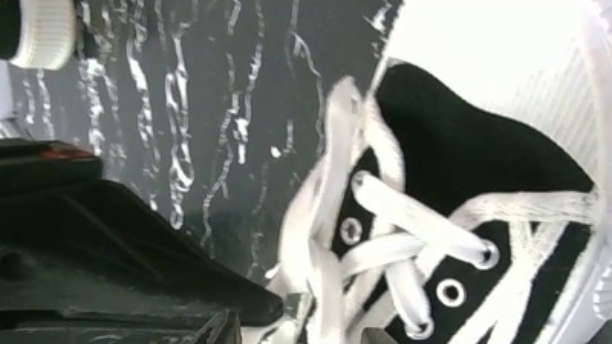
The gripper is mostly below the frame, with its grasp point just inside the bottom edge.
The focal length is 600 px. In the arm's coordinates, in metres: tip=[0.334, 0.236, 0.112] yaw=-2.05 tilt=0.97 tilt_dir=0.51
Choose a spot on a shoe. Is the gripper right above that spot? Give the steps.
Shoe: pixel (490, 199)
Spot straight below the gripper: (434, 280)
Gap right in the image ≈ 0.012 m
Gap up in the image ≈ 0.027 m
Image right, in the arm's axes = (cos(yaw), sin(yaw)) = (cos(-2.05), sin(-2.05)) = (-0.461, -0.887)
Image up, in the arm's axes = (-sin(yaw), cos(yaw)) = (0.887, -0.461)
Move = gap right * image right + gap up * image up = 0.012 * (-0.461, -0.887) + 0.027 * (0.887, -0.461) = (0.018, -0.023) m
New position = tip + move = (0.334, 0.236) + (0.018, -0.023) = (0.352, 0.213) m
Length of the move = sqrt(0.018^2 + (-0.023)^2) = 0.029 m
Lined up (within 0.02 m)? 0.029 >= 0.02, so no
